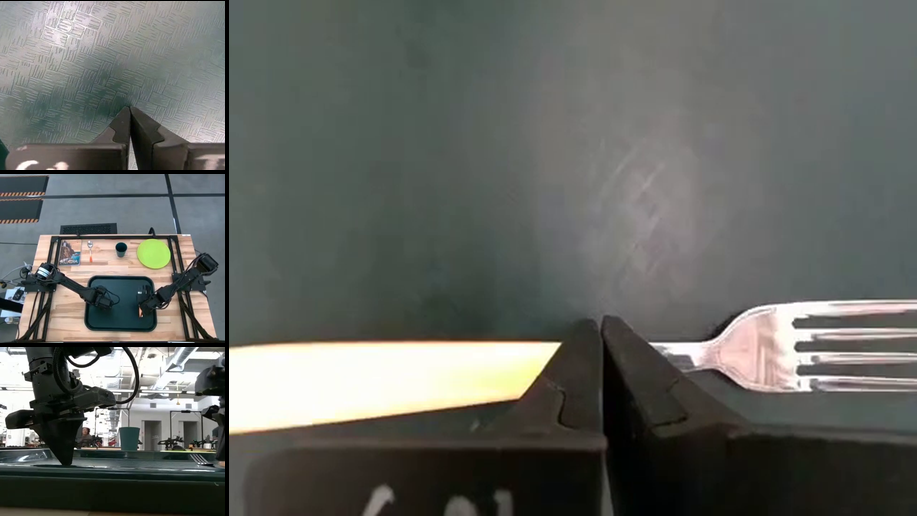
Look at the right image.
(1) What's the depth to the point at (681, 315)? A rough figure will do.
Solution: 13 cm.
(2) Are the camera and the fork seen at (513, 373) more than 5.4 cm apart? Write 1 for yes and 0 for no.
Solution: 1
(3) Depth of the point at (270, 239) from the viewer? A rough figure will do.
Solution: 12 cm.
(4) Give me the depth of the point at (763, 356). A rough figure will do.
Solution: 13 cm.
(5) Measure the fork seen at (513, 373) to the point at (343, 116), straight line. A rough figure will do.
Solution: 8 cm.
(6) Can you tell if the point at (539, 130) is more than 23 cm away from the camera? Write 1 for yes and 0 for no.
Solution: 0
